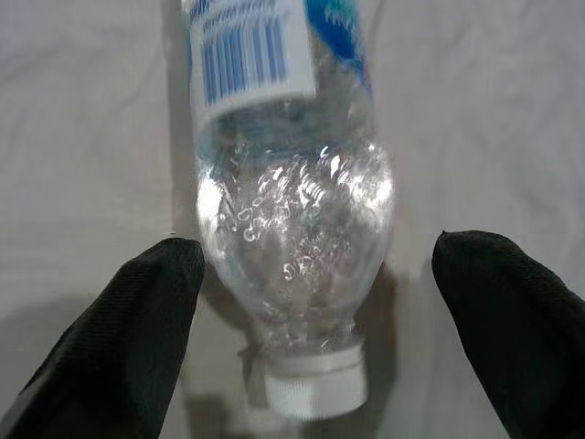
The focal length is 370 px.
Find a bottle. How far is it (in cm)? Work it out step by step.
Location: (295, 185)
Endpoints: (197, 213), (393, 199)
Apparent size = √((393 − 197)² + (213 − 199)²) = 196 px
Actual size ≈ 5.4 cm
Distance from the camera = focal length × actual size ÷ apparent size = 370 × 5.4 ÷ 196 = 10.2 cm
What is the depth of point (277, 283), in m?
0.09
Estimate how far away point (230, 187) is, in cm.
9.8
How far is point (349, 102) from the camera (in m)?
0.10
